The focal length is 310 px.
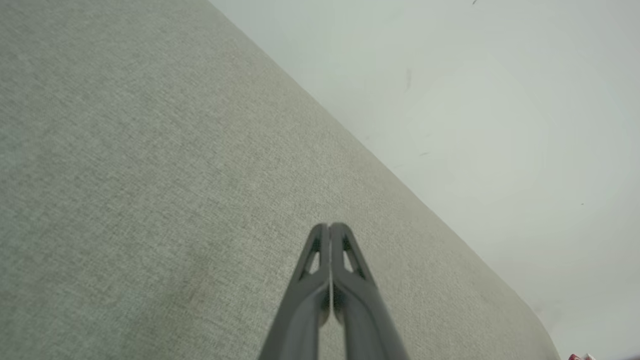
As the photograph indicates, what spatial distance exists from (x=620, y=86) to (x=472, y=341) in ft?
1.896

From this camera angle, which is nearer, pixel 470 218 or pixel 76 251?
pixel 76 251

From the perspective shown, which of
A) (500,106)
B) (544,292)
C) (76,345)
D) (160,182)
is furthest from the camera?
(544,292)

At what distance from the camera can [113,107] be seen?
16.9 cm

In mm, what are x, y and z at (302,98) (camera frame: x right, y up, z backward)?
(-21, 91, -346)

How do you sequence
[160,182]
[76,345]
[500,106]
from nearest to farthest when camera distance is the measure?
[76,345]
[160,182]
[500,106]

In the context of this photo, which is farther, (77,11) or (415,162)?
(415,162)

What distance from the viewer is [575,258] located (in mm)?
798

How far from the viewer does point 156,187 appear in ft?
0.523

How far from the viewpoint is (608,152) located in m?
0.622

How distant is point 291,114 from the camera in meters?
0.298

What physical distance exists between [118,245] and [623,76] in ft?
2.545

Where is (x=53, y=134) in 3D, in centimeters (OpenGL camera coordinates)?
(-12.3, 2.1, -13.9)

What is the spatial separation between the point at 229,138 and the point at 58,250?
120 millimetres

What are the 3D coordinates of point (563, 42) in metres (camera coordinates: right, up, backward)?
(0.420, 0.238, -0.521)

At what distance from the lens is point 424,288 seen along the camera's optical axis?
0.915 feet

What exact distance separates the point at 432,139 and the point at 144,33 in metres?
0.574

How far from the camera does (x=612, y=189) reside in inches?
26.33

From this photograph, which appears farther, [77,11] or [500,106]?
[500,106]

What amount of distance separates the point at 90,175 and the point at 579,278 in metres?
1.119

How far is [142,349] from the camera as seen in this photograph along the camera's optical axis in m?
0.120

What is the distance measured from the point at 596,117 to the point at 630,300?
668 mm

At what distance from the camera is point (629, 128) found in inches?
23.08
